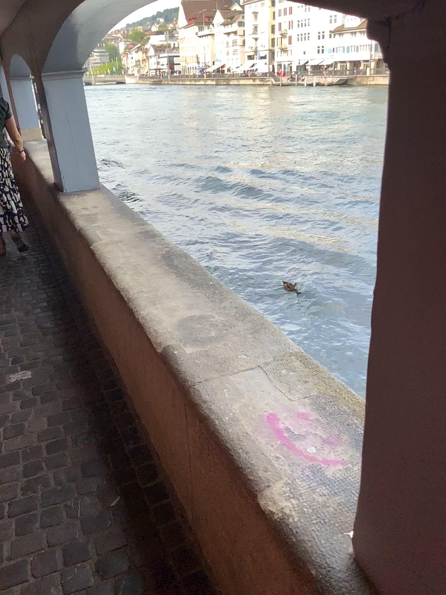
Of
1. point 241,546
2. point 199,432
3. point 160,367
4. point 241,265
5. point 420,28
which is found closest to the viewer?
point 420,28

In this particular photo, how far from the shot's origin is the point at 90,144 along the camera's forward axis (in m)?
3.92

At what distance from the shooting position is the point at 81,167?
386 cm

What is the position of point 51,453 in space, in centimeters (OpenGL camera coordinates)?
(-71, -67, -205)

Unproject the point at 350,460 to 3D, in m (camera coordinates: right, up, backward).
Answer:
(0.29, -0.38, -1.12)

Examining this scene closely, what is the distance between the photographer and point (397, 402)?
69 centimetres

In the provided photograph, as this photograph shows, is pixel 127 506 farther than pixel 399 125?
Yes

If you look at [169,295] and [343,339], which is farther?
[169,295]

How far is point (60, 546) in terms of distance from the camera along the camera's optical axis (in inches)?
64.1

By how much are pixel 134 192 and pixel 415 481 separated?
317 centimetres

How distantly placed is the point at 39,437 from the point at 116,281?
754mm

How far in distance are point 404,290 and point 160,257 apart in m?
1.86

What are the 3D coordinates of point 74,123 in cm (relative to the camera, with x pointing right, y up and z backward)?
(-112, 127, -373)

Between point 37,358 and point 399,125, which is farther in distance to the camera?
point 37,358

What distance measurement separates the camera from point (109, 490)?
6.06 ft

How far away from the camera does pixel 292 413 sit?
1289 millimetres

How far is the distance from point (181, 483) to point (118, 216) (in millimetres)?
1886

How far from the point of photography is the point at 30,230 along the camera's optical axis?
14.9ft

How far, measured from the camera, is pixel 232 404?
132 cm

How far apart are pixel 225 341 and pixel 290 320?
288 millimetres

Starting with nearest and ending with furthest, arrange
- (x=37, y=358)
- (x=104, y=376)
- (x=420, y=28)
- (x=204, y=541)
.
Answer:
(x=420, y=28), (x=204, y=541), (x=104, y=376), (x=37, y=358)

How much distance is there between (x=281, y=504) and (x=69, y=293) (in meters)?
2.91

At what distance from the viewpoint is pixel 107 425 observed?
2.20m
